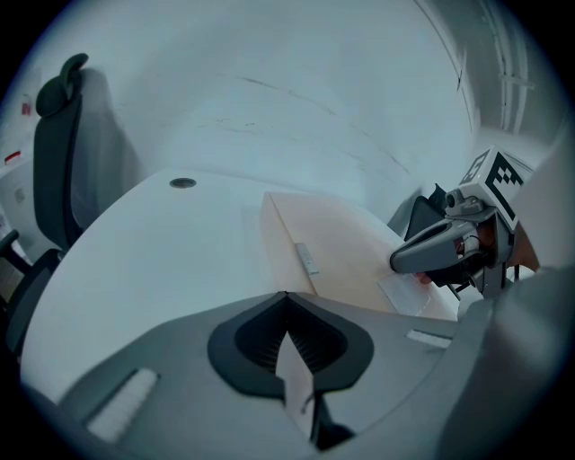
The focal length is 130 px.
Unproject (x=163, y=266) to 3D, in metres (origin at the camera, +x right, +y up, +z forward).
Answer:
(-0.157, -0.052, 0.135)

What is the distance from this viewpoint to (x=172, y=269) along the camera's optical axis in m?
0.137

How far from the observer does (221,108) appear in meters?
0.304

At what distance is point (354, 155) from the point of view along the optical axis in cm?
51.1

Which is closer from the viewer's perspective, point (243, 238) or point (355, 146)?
point (243, 238)

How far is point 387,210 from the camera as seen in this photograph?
0.796 metres

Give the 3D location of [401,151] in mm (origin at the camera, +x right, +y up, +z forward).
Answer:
(623, 408, 550)

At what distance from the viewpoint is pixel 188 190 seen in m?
0.278

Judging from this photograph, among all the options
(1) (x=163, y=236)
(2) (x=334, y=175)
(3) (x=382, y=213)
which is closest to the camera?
(1) (x=163, y=236)

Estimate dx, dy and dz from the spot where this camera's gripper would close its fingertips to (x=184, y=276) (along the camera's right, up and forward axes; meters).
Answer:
(-0.135, -0.009, 0.030)

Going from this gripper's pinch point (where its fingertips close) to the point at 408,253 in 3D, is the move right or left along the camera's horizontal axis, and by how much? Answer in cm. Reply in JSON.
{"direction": "right", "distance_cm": 12.8}

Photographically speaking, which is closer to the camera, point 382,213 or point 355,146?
point 355,146

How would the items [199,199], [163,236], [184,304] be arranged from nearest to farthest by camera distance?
[184,304] < [163,236] < [199,199]

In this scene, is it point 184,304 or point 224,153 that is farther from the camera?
point 224,153

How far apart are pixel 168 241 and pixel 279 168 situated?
0.411m

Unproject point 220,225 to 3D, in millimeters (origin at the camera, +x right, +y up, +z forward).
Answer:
(-120, 2, 233)

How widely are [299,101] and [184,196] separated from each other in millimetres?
443

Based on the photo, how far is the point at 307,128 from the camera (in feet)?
1.335

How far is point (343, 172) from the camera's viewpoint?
1.782 feet

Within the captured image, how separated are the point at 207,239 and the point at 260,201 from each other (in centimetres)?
18.6

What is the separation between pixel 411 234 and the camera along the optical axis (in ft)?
2.533

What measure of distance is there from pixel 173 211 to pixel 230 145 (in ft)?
0.940

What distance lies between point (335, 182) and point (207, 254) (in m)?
0.560

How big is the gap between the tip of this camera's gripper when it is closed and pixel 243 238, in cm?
14.6

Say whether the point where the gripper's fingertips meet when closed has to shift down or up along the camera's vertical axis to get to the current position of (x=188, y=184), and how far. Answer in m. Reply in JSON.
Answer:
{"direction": "up", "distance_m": 0.162}

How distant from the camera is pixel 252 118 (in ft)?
1.143
